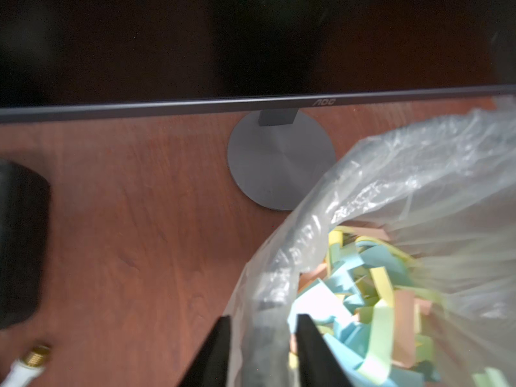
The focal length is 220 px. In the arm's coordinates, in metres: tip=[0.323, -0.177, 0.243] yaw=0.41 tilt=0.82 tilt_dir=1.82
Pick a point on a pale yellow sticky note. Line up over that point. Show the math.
Pale yellow sticky note: pixel (382, 284)
Spot straight below the gripper: (266, 319)
Gap right in the image ≈ 0.119 m
Gap up in the image ≈ 0.010 m
Image right, in the arm's axes = (cos(yaw), sin(yaw)) = (cos(0.41), sin(0.41)) = (0.917, 0.399)
Image up, in the arm's axes = (-sin(yaw), cos(yaw)) = (-0.399, 0.917)
Move = gap right * image right + gap up * image up = 0.119 * (0.917, 0.399) + 0.010 * (-0.399, 0.917) = (0.105, 0.057) m
Target = tip + move = (0.323, -0.177) + (0.105, 0.057) = (0.428, -0.120) m
Length of the move = sqrt(0.105^2 + 0.057^2) = 0.119 m
Already lined up (within 0.02 m)? 0.119 >= 0.02, so no
